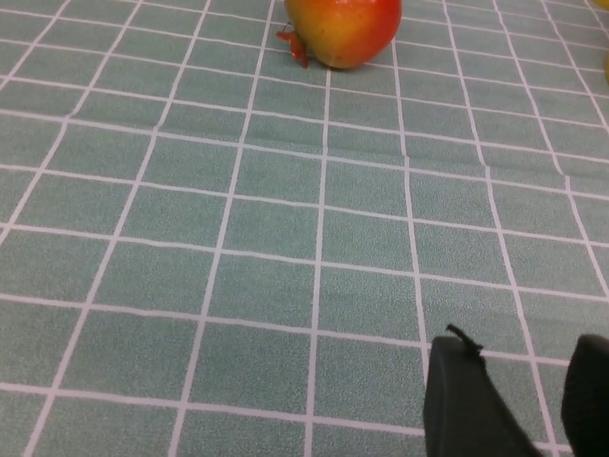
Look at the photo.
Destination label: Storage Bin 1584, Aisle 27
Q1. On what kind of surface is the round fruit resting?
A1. It is resting on a greyish-green cloth with a pale grid pattern.

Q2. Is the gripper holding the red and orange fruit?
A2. No, the gripper is not holding the fruit.

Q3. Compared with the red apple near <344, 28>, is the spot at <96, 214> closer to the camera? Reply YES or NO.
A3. YES

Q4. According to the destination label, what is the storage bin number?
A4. The storage bin number is 1584.

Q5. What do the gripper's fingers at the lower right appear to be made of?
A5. Dark plastic or rubber

